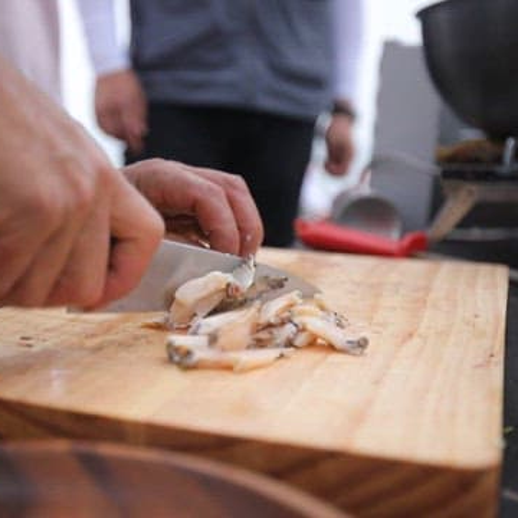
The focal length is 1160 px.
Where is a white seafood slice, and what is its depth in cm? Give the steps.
Pixel: (222, 357)
Endpoints: (167, 354), (288, 354)
Size in the image = 288 − 167 = 121 px
Real size ≈ 6.1 cm
Distance from the camera = focal length × real size ÷ size in the image = 1160 × 6.1 ÷ 121 = 58.5 cm
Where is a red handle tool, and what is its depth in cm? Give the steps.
Pixel: (357, 239)
Endpoints: (295, 232), (425, 248)
Size in the image = √((425 − 295)² + (248 − 232)²) = 131 px
Real size ≈ 12.2 cm
Distance from the camera = focal length × real size ÷ size in the image = 1160 × 12.2 ÷ 131 = 108.0 cm
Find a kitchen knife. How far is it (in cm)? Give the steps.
Pixel: (192, 268)
Endpoints: (102, 308), (312, 285)
Size in the image = √((312 − 102)² + (308 − 285)²) = 211 px
Real size ≈ 12.3 cm
Distance from the camera = focal length × real size ÷ size in the image = 1160 × 12.3 ÷ 211 = 67.6 cm
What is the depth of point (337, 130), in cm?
127.8
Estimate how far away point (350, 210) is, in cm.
125.1
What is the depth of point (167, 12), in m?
1.053
